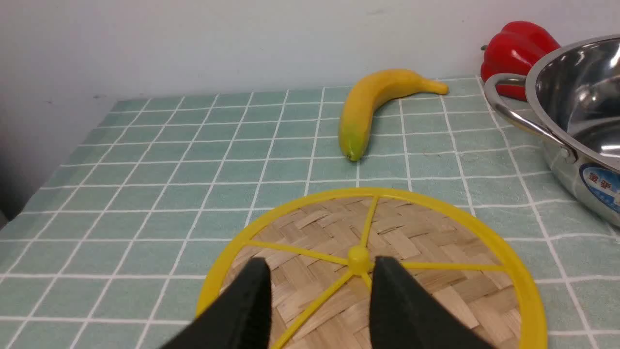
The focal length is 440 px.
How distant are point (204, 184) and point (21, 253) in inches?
6.37

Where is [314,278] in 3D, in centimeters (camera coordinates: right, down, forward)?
(0.2, 6.6, 29.0)

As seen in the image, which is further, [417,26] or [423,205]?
[417,26]

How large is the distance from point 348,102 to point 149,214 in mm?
230

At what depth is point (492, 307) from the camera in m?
0.261

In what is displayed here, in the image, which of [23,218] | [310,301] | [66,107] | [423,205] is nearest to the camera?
[310,301]

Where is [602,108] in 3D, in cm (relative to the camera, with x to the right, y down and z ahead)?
(28.0, -6.9, 42.2)

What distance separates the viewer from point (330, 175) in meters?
0.417

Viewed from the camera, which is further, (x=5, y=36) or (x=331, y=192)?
(x=5, y=36)

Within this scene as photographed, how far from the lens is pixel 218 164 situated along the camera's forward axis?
0.455 meters

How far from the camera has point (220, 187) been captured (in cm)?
42.2

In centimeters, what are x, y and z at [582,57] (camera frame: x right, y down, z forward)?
(25.7, -11.6, 41.7)

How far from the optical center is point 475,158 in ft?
1.364

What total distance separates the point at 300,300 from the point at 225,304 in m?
0.195

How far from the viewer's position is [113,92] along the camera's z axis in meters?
0.612

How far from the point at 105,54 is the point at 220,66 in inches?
5.92

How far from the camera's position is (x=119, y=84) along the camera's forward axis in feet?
1.981

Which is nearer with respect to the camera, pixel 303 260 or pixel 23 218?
pixel 303 260

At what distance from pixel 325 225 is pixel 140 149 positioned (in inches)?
10.68

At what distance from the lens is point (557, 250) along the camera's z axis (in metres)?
0.315

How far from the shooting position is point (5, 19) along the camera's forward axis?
551 millimetres

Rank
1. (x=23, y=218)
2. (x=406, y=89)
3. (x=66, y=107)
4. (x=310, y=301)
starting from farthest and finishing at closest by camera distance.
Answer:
(x=66, y=107) > (x=406, y=89) > (x=23, y=218) > (x=310, y=301)

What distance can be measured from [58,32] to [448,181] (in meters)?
0.512
